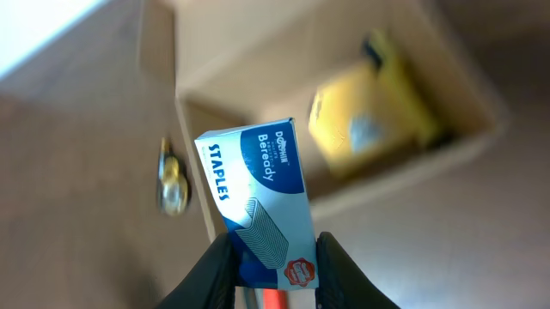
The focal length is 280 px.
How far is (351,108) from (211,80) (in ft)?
0.416

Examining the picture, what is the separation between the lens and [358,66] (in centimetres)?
27.4

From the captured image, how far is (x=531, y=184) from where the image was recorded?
0.669 feet

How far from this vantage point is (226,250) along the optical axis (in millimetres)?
83

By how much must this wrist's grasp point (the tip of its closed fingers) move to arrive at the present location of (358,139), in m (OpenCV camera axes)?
(0.077, -0.047, 0.152)

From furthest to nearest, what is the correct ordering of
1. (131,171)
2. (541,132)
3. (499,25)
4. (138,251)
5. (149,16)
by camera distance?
(149,16), (131,171), (138,251), (499,25), (541,132)

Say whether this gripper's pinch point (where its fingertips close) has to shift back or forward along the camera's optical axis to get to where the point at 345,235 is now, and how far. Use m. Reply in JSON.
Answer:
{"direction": "forward", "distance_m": 0.162}

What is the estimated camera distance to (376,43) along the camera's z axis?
24.6 cm

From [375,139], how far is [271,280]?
18.7 centimetres

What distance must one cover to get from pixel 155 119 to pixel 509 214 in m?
0.405

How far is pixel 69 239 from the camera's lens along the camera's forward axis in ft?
1.441

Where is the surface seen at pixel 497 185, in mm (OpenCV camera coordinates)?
(173, 25, 213)

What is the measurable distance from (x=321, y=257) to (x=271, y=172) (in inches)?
1.19

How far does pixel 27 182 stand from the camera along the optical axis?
52.7 cm

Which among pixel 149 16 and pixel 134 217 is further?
pixel 149 16

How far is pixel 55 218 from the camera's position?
46.6cm

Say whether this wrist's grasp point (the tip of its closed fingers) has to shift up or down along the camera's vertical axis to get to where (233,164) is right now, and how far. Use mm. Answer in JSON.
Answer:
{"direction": "up", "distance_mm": 32}

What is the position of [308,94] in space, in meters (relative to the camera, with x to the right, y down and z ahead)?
(0.038, -0.062, 0.295)

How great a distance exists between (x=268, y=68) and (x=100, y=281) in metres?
0.379

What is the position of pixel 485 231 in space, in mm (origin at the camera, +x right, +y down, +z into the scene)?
(163, 60, 211)

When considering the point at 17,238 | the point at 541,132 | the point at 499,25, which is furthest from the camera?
the point at 17,238

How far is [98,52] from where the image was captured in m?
0.496

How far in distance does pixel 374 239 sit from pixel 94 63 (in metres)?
0.534

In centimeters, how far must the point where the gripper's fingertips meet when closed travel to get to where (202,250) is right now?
25.5

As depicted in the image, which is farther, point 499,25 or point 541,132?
point 499,25

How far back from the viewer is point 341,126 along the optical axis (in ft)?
0.835

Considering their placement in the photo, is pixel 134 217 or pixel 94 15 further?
pixel 94 15
